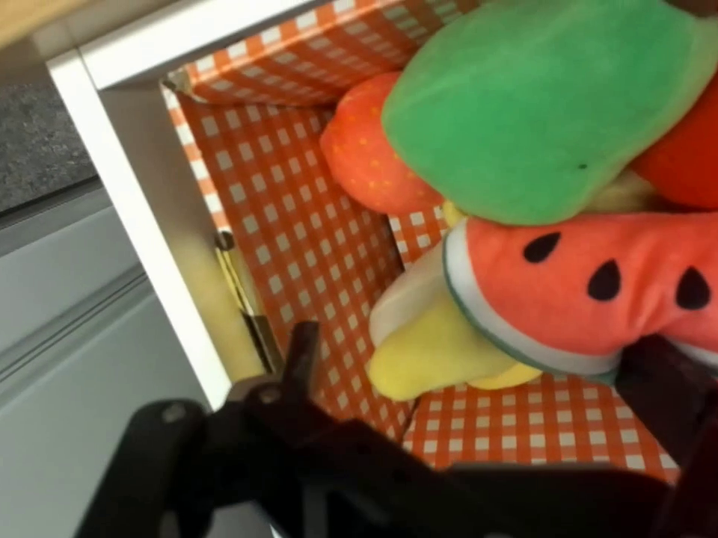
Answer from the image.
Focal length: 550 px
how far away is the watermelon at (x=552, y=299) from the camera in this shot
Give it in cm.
14.3 centimetres from the camera.
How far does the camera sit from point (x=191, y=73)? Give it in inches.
About 6.5 inches.
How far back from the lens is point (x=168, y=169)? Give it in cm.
The depth is 18.2 centimetres.
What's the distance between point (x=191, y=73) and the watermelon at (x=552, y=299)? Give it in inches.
About 4.8 inches apart.
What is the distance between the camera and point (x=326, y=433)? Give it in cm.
That's 9.6 centimetres.
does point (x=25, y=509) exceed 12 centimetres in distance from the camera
Yes
